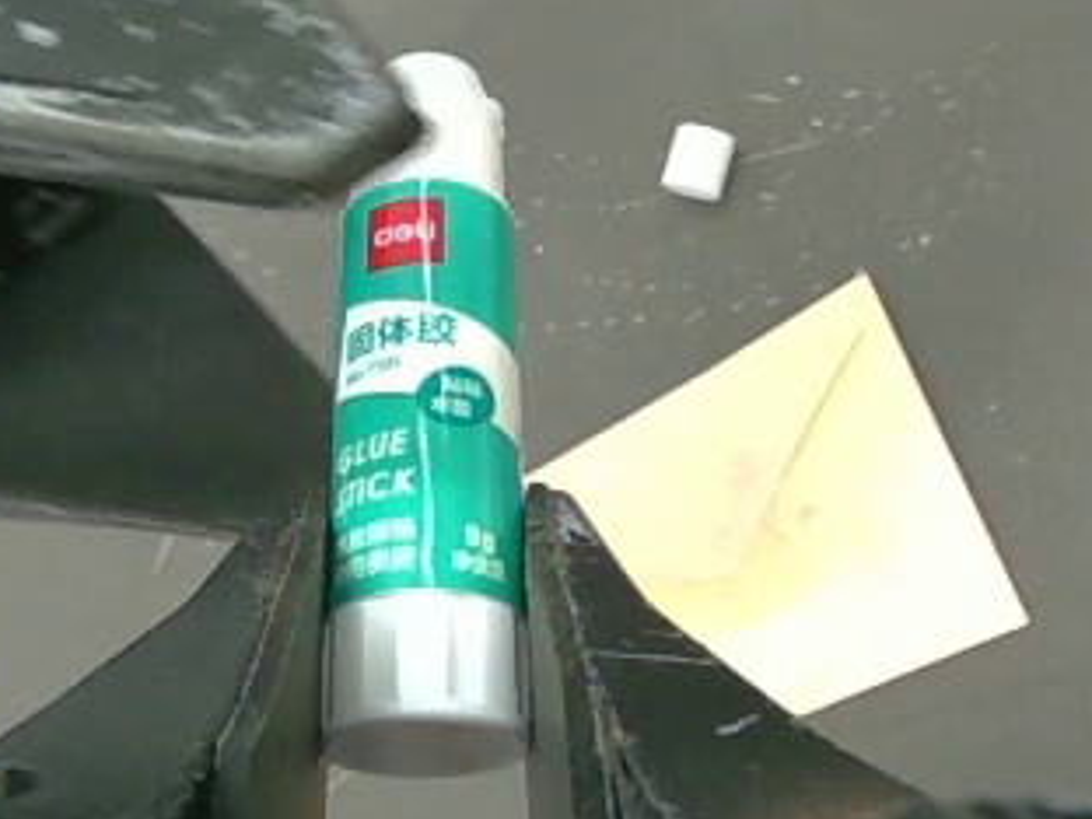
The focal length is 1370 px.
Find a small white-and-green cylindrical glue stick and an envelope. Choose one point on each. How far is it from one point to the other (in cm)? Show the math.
Small white-and-green cylindrical glue stick: at (428, 505), depth ≈ 12.9 cm
Envelope: at (789, 505), depth ≈ 42.0 cm
Offset in the image plane ≈ 11.7 cm
Depth offset = 42.0 − 12.9 = 29.1 cm
Distance = √(offset in the image plane² + depth offset²) = √(11.7² + 29.1²) = 31.4 cm
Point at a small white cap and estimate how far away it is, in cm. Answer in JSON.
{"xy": [701, 148], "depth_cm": 45.4}
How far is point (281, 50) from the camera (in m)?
0.104
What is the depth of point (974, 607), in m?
0.375
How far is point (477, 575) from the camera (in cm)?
12.8
